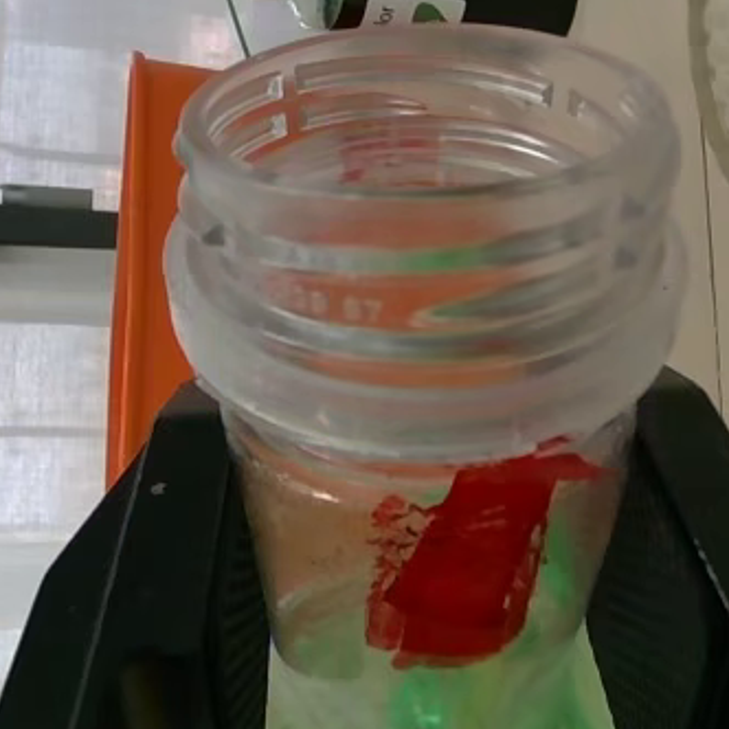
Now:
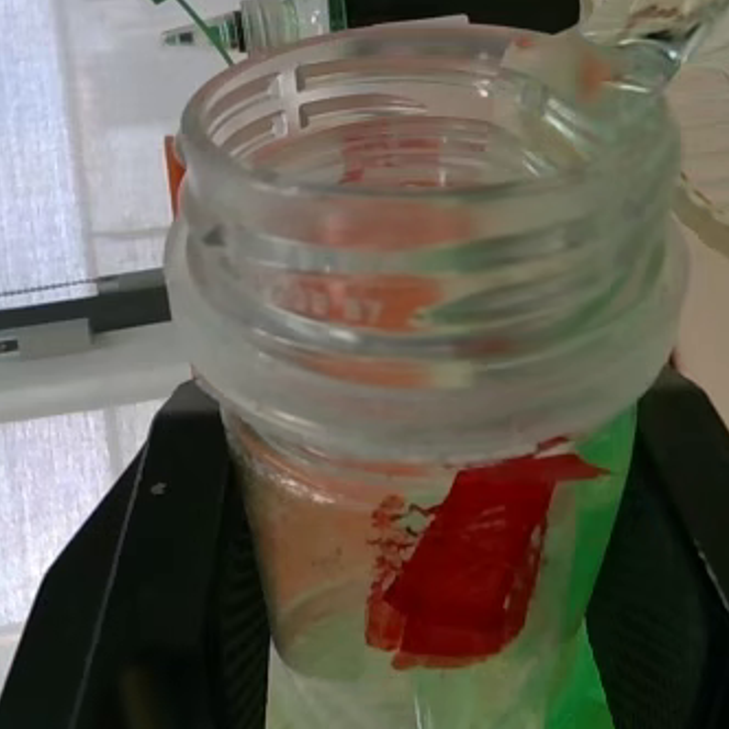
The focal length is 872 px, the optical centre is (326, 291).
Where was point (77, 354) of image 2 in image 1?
out of view
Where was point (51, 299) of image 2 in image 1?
out of view
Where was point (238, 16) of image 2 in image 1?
out of view
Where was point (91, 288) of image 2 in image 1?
out of view
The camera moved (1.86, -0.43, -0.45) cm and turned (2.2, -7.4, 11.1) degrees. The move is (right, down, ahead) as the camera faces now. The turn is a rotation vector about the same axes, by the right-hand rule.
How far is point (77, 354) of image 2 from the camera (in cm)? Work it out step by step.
Match in image 1: out of view, so can't triangulate
Depth by eye ≈ 72.9 cm
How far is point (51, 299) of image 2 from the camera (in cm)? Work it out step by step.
Match in image 1: out of view, so can't triangulate
Depth by eye ≈ 72.0 cm
